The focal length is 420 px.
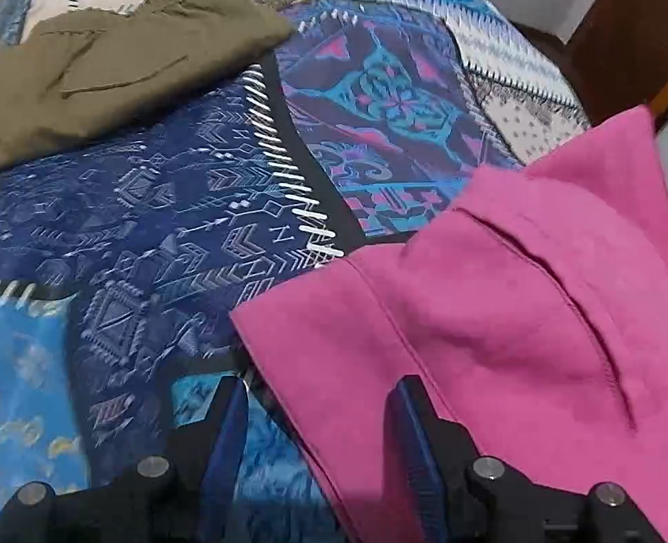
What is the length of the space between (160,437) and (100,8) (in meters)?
0.455

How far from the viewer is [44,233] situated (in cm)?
18.6

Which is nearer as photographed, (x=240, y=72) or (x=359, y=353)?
(x=359, y=353)

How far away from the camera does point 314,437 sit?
119mm

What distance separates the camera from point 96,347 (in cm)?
15.1

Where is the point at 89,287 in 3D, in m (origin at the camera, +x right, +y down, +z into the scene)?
(-0.109, 0.007, 0.165)

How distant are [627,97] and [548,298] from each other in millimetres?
2195

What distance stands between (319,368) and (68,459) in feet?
0.367

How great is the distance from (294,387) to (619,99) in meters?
2.285

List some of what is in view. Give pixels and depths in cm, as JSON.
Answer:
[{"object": "patchwork bedspread", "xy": [156, 225], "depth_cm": 17.2}]

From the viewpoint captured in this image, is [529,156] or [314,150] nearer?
[314,150]

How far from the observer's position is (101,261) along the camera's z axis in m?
0.172

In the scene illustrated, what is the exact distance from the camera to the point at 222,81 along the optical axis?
10.45 inches

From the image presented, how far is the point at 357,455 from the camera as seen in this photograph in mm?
114

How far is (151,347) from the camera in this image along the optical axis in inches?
5.73

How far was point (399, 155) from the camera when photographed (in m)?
0.242

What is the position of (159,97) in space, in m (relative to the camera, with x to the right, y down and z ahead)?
(-0.118, -0.120, 0.254)

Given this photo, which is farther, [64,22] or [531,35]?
[531,35]
